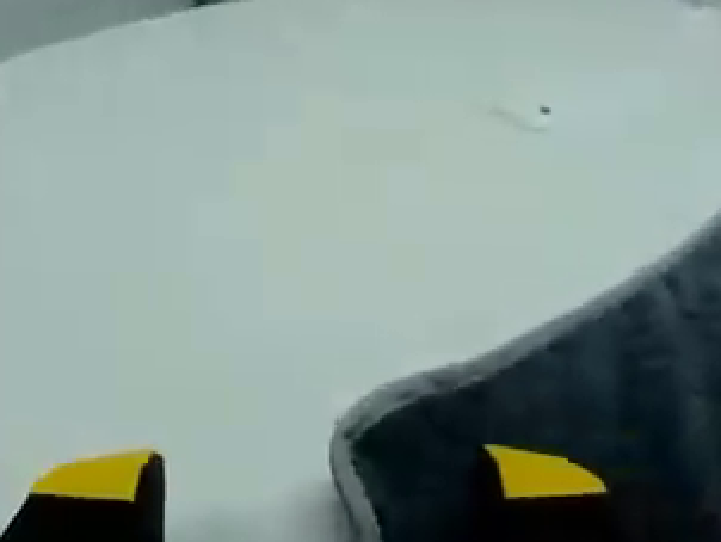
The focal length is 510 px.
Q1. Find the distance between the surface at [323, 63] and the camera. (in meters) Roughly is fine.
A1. The surface at [323, 63] sits about 0.45 m away.

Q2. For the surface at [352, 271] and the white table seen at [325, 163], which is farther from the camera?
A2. The white table seen at [325, 163].

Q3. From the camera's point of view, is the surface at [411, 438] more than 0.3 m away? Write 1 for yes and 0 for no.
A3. 0

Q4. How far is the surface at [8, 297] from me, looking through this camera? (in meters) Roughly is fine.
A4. Its depth is about 0.21 m.

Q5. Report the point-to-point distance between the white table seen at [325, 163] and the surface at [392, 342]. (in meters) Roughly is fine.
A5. Roughly 0.14 m in a straight line.

